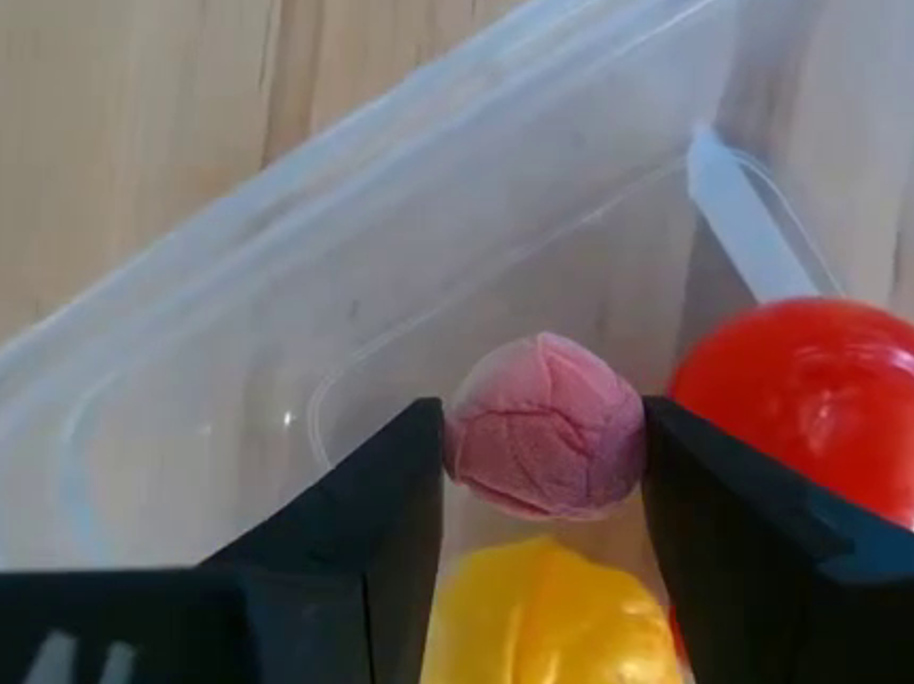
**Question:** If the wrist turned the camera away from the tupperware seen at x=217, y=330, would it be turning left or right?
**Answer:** right

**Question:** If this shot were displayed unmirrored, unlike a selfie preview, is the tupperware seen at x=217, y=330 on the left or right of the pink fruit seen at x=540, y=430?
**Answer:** left

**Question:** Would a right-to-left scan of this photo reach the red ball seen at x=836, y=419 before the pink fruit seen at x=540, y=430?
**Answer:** yes

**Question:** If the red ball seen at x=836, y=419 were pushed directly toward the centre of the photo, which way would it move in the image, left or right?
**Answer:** left

